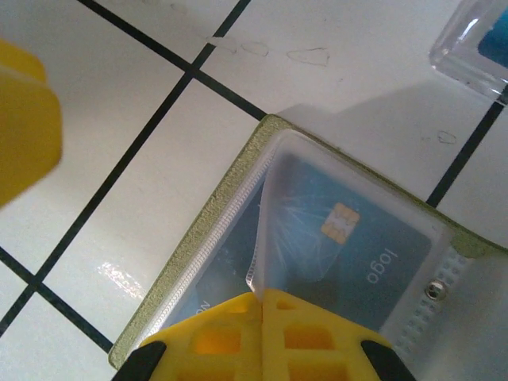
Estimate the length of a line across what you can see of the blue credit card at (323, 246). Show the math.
Real size ≈ 4.9 cm
Opposite edges: (269, 214), (401, 293)
Size in the image = √((401 - 269)² + (293 - 214)²) = 154 px
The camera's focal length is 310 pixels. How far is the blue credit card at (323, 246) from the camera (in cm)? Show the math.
Distance = focal length · real size / size in the image = 310 · 4.9 / 154 = 9.9 cm
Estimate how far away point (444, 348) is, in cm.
9.4
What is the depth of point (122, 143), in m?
0.120
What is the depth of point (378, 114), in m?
0.112
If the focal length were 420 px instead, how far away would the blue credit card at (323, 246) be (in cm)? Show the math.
Distance = focal length · real size / size in the image = 420 · 4.9 / 154 = 13.4 cm
